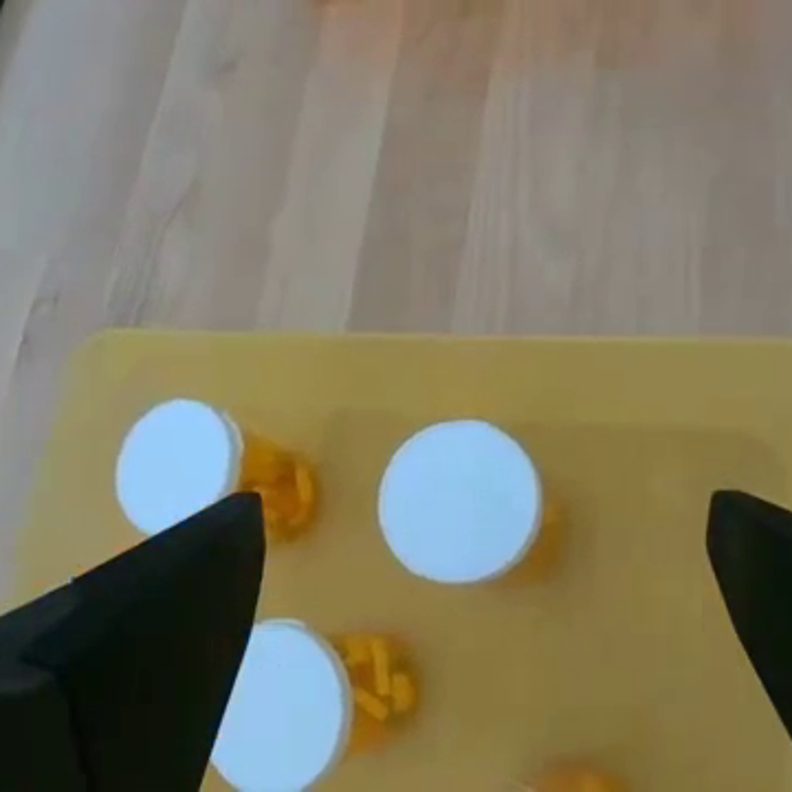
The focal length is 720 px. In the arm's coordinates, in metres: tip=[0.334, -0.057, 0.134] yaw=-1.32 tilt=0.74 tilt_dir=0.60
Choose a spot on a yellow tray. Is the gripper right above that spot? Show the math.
Yellow tray: at (685, 443)
Going straight down, the gripper lands at: (587, 595)
Error right in the image ≈ 0.036 m
Error up in the image ≈ 0.049 m
Image right, in the arm's axes = (cos(yaw), sin(yaw)) = (cos(-1.32), sin(-1.32)) = (0.248, -0.969)
Image up, in the arm's axes = (-sin(yaw), cos(yaw)) = (0.969, 0.248)
Move = error right × image right + error up × image up = 0.036 × (0.248, -0.969) + 0.049 × (0.969, 0.248) = (0.056, -0.023) m
Goal = tip + move = (0.334, -0.057) + (0.056, -0.023) = (0.390, -0.080) m
Length of the move = √(0.056² + (-0.023)²) = 0.061 m
Lined up (within 0.02 m)? 0.061 ≥ 0.02, so no
